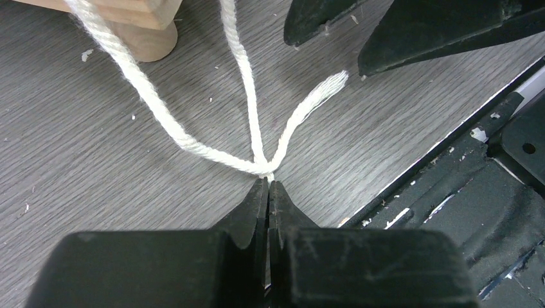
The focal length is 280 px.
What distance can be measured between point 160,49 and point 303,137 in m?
0.107

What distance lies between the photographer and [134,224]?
152mm

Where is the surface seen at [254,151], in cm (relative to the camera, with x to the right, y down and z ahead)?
(-1.0, -0.3, 15.9)

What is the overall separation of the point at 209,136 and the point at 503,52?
0.628 ft

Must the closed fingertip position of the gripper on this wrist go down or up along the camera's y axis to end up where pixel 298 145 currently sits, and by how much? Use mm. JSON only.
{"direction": "up", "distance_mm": 24}

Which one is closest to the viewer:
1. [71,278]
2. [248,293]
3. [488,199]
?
[71,278]

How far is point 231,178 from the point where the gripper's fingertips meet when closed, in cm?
2.3

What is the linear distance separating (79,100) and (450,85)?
23.3 cm

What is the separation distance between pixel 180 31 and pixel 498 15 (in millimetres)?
175

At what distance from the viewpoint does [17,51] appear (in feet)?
0.629

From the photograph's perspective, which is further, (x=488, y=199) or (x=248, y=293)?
(x=488, y=199)

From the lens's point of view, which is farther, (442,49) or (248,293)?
(442,49)

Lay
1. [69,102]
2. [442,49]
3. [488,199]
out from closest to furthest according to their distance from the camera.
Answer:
[442,49] → [488,199] → [69,102]

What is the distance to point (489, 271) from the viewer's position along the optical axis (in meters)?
0.135

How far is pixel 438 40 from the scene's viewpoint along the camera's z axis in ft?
0.388

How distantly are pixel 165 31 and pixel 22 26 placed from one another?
0.118m

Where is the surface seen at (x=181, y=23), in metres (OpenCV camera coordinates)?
(-0.063, -0.092, 0.192)

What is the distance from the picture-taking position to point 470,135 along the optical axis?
157 mm

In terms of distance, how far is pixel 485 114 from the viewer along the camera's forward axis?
163 mm

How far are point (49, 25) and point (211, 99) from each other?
0.452ft

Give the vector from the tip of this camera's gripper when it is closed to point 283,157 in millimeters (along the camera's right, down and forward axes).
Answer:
(9, -17, 8)

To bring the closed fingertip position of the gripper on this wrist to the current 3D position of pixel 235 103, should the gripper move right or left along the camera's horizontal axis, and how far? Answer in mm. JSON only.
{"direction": "left", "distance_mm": 20}

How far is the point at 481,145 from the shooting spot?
15.5 centimetres

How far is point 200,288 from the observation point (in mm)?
31

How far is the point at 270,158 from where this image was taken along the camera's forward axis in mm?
159

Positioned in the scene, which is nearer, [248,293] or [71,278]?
[71,278]

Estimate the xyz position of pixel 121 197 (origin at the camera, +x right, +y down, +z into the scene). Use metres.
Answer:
(-0.085, 0.024, 0.157)
